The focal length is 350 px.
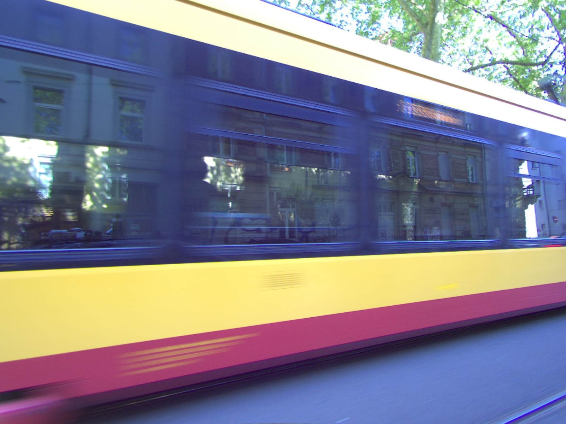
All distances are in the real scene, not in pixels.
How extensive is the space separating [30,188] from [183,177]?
288cm

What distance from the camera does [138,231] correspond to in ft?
7.86

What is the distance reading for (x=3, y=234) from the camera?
2.02 meters

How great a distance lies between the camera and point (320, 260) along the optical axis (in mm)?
3060

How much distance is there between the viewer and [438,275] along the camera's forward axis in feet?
12.7

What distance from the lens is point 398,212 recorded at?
352 centimetres

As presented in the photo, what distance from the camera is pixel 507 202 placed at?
4770mm

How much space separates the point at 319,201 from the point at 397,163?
0.95 metres

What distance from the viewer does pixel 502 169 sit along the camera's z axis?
15.7 ft

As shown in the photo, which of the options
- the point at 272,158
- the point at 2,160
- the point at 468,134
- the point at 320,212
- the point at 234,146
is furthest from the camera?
the point at 468,134

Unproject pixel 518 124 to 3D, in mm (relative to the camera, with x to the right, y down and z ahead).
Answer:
(3218, -1145, 4797)

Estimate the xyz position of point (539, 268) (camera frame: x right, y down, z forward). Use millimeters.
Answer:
(3641, 778, 4978)

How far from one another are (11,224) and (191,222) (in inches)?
114

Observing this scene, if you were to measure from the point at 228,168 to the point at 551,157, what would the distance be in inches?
203

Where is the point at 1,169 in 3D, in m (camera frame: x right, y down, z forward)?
(-1.62, -0.23, 1.99)

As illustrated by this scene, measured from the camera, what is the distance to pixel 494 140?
14.8ft

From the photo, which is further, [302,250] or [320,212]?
[320,212]

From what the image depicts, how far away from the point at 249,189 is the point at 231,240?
0.40 metres

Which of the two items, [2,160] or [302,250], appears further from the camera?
[302,250]

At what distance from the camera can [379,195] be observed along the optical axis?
3.57m

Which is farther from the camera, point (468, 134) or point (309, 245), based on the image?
point (468, 134)

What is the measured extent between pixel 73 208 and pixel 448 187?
7.42 m

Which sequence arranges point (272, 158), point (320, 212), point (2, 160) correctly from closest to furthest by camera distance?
1. point (2, 160)
2. point (272, 158)
3. point (320, 212)
